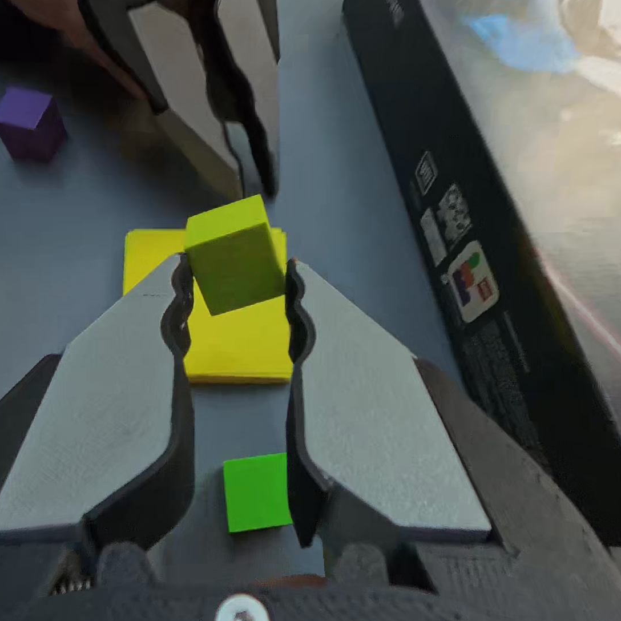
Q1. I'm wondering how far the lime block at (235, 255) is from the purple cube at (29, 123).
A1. About 17.0 centimetres

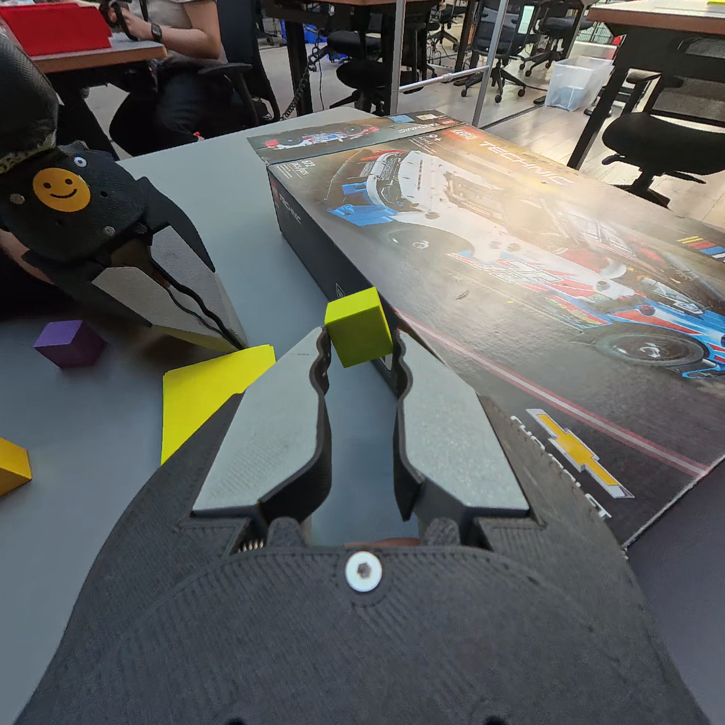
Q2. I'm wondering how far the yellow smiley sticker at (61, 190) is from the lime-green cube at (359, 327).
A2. About 20.6 centimetres

